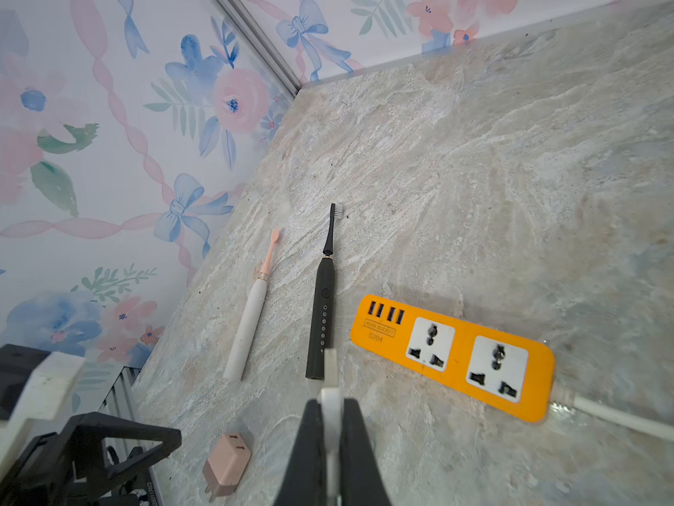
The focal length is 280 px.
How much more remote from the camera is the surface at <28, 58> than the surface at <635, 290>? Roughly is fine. 9 in
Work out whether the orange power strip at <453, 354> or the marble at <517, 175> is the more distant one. the marble
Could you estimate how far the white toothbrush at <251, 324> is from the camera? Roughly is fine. 16 in
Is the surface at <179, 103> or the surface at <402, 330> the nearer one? the surface at <402, 330>
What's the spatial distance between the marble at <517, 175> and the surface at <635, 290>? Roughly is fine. 5 in
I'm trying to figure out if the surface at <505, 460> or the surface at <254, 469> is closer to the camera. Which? the surface at <505, 460>
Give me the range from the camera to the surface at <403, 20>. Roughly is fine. 18 in
